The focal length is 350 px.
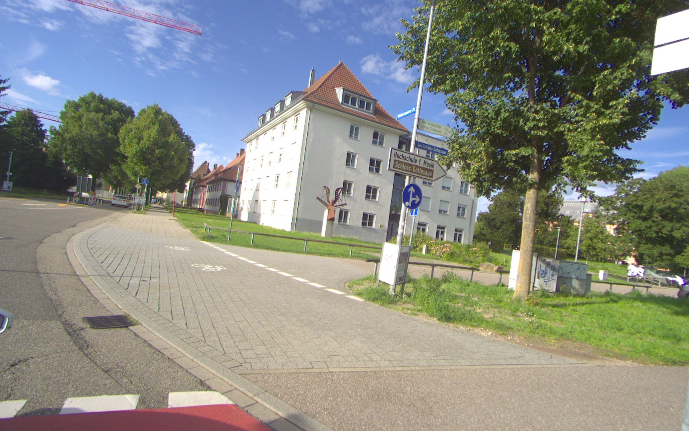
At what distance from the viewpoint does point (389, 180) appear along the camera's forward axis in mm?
37039

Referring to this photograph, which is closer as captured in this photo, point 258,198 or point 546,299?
point 546,299

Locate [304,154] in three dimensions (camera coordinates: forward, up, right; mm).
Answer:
(32306, 6213, -3783)

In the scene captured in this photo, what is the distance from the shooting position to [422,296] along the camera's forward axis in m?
7.67

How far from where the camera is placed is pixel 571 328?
6.92 m

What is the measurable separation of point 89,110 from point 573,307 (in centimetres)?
7310

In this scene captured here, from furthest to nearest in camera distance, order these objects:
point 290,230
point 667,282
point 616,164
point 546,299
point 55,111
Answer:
point 55,111
point 667,282
point 290,230
point 546,299
point 616,164

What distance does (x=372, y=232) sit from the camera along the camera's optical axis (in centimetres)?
3638

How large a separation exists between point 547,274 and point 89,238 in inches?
615

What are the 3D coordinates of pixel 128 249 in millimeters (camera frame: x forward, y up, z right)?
(10632, -686, -6538)

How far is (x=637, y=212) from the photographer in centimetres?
5847

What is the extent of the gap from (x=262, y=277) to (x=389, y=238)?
99.5ft

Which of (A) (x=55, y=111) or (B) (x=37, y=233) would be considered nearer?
(B) (x=37, y=233)

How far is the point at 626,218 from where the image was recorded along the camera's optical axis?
5923cm

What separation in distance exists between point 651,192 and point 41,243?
8225 cm

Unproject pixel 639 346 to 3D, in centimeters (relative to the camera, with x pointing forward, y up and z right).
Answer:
(617, -203, 511)

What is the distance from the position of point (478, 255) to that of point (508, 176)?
21523 mm

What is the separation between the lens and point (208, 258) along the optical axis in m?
10.9

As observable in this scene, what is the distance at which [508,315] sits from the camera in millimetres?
7672

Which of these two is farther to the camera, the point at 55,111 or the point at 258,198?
the point at 55,111

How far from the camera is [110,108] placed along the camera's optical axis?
63648 millimetres

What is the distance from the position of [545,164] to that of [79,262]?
11.5 m

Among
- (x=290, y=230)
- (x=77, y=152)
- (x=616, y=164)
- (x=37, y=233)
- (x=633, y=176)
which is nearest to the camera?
(x=616, y=164)
